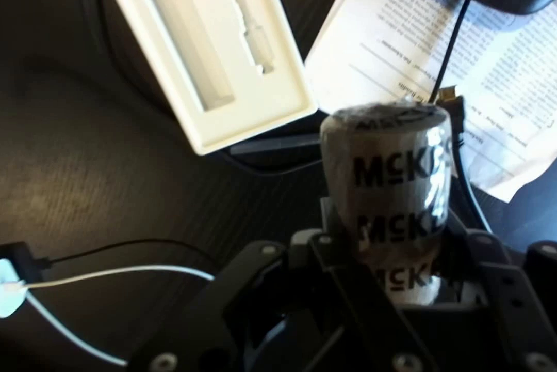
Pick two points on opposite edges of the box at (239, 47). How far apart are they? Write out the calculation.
Physical span: about 9.2 cm
Endpoints: (156, 79), (290, 28)
Span in the image = sqrt((290 - 156)^2 + (79 - 28)^2) = 143 px
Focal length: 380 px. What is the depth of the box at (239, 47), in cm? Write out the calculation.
Distance = focal length * physical span / span in the image = 380 * 9.2 / 143 = 24.4 cm
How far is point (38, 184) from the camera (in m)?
0.281
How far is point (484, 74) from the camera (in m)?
0.280
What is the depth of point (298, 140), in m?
0.283
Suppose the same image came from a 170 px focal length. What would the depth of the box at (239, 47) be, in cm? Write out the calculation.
Distance = focal length * physical span / span in the image = 170 * 9.2 / 143 = 10.9 cm
